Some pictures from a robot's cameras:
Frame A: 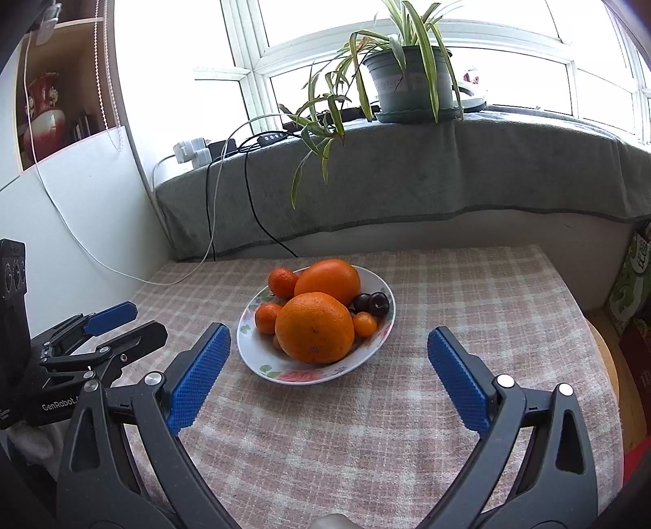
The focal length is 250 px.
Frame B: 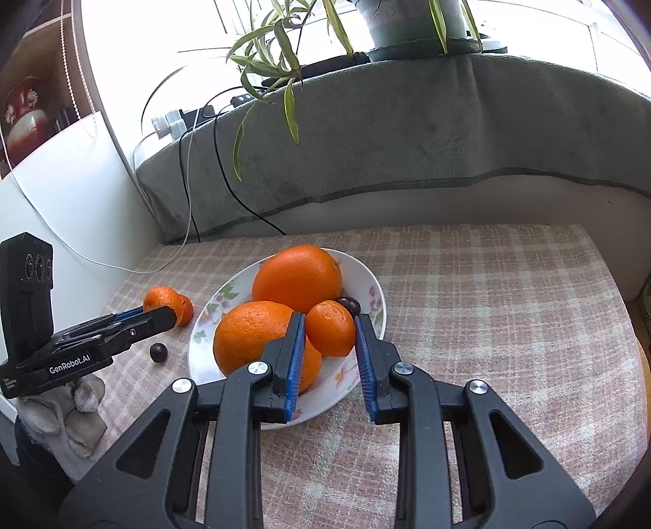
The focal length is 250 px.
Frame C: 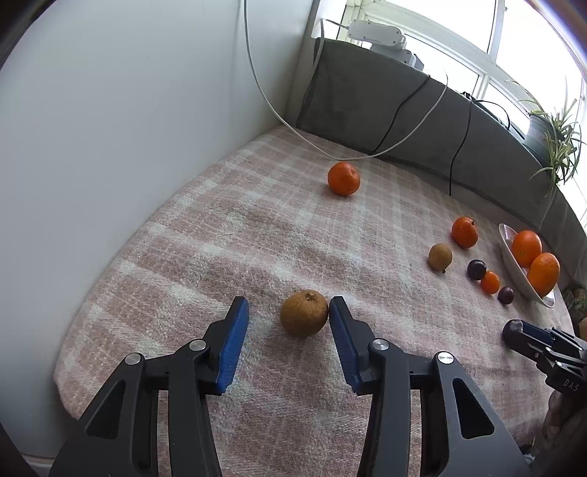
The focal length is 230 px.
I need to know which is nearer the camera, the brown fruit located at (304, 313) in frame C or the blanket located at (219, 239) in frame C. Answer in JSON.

{"result": "brown fruit"}

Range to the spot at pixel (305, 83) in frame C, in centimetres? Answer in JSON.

{"result_cm": 34.6}

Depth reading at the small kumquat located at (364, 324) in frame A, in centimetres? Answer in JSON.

{"result_cm": 23.3}

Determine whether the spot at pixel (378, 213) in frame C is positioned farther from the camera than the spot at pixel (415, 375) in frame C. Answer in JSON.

{"result": true}

